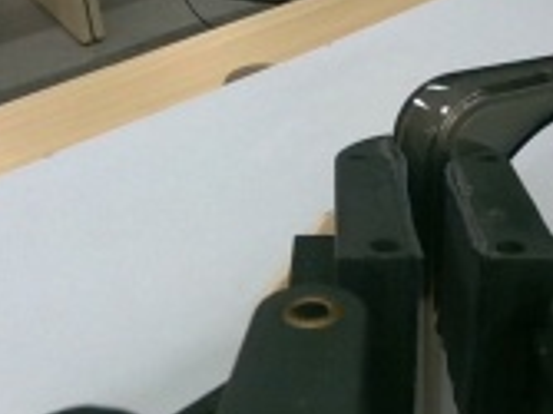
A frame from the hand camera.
> Relative to the camera, is point (326, 157) nearer than point (253, 61)?
Yes.
> What distance separates point (44, 240) from the camera? No need to be exact.
37 cm.
> distance from camera to point (362, 273)? No need to be exact.
8 cm.
> Estimate, in the real 3D scene, the distance from point (253, 61) to point (312, 144). No need to be exact.
13 cm.
> In this picture, how far from the camera is point (312, 144)? No need to be exact.
41 cm.
